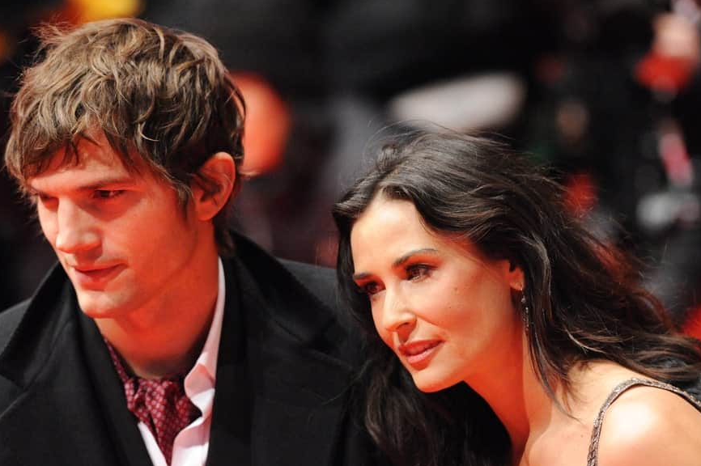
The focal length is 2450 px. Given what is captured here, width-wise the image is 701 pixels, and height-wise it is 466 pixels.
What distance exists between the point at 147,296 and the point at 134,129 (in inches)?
16.9

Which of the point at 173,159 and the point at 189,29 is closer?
the point at 173,159

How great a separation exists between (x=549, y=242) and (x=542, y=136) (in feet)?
17.3

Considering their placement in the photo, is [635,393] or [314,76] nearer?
[635,393]

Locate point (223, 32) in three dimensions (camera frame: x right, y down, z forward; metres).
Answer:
(-0.55, -0.87, 10.69)

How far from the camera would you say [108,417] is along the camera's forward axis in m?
5.86

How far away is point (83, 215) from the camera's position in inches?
214

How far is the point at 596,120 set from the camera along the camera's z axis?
10.3 m

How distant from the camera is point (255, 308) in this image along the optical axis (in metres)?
6.23

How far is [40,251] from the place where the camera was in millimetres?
10275

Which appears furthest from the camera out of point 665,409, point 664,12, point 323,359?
point 664,12

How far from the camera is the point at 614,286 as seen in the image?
584 cm

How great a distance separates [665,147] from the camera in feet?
33.0

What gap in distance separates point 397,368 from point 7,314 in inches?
40.0

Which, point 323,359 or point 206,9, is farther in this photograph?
point 206,9

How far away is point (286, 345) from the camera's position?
20.1 ft

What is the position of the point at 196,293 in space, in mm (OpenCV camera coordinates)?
(-381, 149, 6053)

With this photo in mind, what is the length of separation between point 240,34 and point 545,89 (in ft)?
5.27

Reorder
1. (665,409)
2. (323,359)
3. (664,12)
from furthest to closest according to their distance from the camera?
1. (664,12)
2. (323,359)
3. (665,409)

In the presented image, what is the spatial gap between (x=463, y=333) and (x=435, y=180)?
0.35 metres

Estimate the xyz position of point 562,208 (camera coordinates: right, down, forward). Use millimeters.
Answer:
(502, -59, 5815)

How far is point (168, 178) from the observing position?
561cm

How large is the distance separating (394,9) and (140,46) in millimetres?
5942
